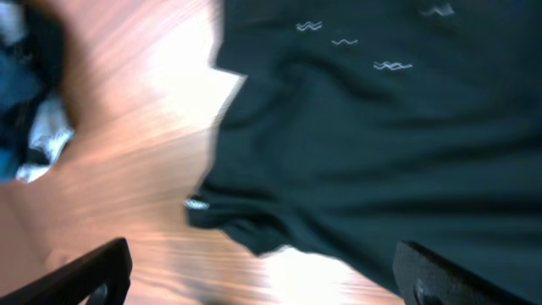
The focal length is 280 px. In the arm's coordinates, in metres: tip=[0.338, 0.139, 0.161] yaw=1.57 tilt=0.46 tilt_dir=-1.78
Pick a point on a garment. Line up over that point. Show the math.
Garment: at (378, 138)
Going straight down, the gripper lands at: (354, 133)
Error right in the picture ≈ 0.020 m
Error up in the picture ≈ -0.002 m
Picture right, in the arm's axes = (cos(yaw), sin(yaw)) = (cos(1.57), sin(1.57)) = (0.001, 1.000)
Picture up, in the arm's axes = (-sin(yaw), cos(yaw)) = (-1.000, 0.001)
Move = error right · picture right + error up · picture up = 0.020 · (0.001, 1.000) + (-0.002) · (-1.000, 0.001) = (0.002, 0.020) m
Goal = tip + move = (0.338, 0.139) + (0.002, 0.020) = (0.340, 0.159) m
Distance to move = √(0.002² + 0.020²) = 0.02010 m
Lined up before the move (within 0.02 m)? 0.02010 ≥ 0.02, so no
